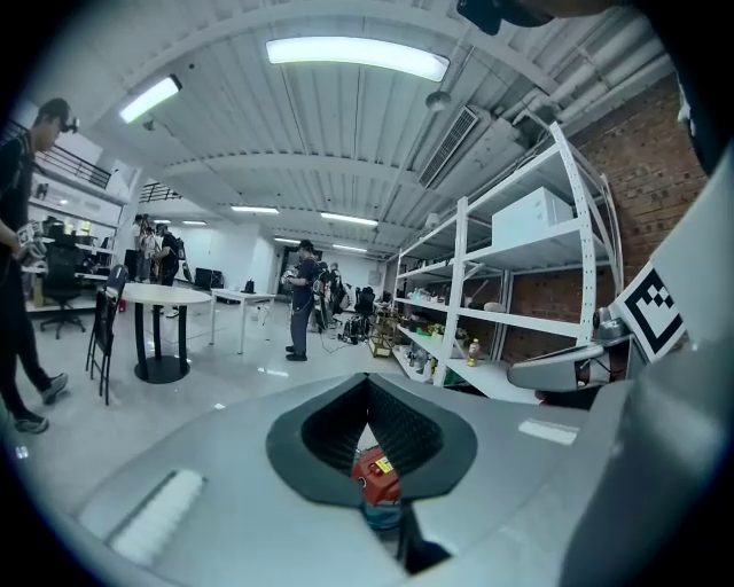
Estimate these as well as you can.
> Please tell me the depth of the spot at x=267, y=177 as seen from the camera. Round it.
263 centimeters
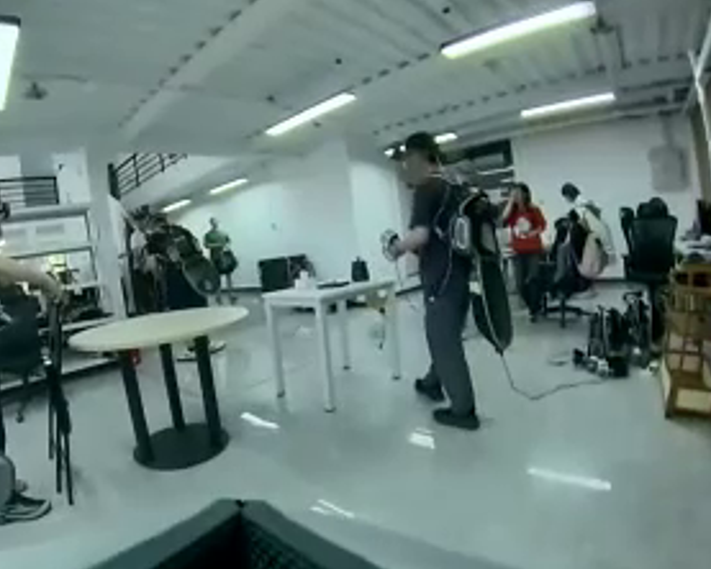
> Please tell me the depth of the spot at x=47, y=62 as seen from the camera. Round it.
220 centimeters
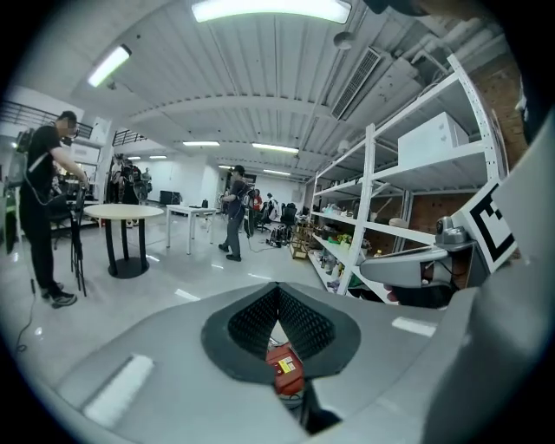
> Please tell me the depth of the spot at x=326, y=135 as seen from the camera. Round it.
279 centimeters
